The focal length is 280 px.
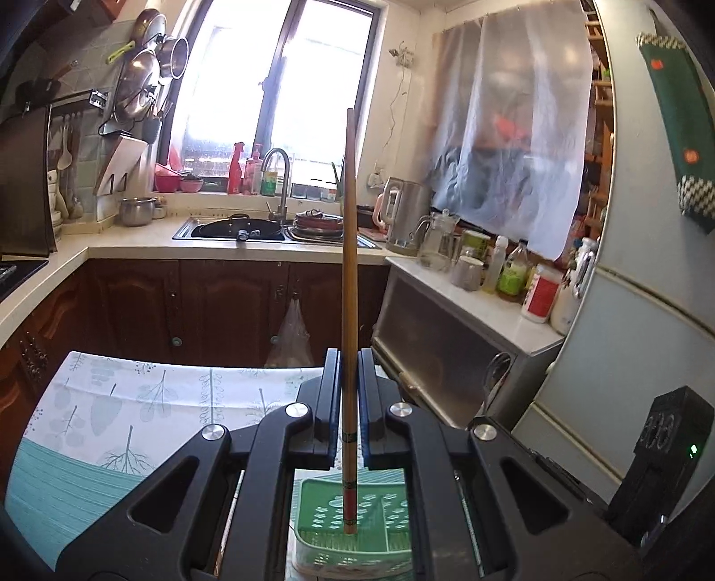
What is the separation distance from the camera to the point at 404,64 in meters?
1.218

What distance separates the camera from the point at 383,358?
3.240 feet

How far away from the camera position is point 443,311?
2.444ft

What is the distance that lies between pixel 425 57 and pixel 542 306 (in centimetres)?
152.2

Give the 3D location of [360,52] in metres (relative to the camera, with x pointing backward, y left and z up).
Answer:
(-1.241, -0.061, 1.396)

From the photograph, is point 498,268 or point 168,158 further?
point 168,158

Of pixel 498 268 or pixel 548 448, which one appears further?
pixel 498 268

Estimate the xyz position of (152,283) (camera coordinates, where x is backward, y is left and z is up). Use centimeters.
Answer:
(-69.4, 61.8, -0.7)

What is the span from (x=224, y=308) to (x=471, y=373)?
30.25 inches

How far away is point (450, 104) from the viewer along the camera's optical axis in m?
1.090

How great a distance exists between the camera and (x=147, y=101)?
672 mm

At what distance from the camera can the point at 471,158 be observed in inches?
39.38

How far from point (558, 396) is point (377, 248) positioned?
2.726ft

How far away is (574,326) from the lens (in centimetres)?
41.2

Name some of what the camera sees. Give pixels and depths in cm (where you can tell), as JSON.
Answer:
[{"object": "wooden chopstick", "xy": [350, 277], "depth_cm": 12.9}, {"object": "green utensil holder", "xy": [363, 523]}, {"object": "leaf-print tablecloth", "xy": [125, 416]}]

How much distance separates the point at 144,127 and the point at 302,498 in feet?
4.388

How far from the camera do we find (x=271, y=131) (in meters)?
1.272

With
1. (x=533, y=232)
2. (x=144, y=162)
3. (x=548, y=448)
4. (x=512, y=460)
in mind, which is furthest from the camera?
(x=144, y=162)
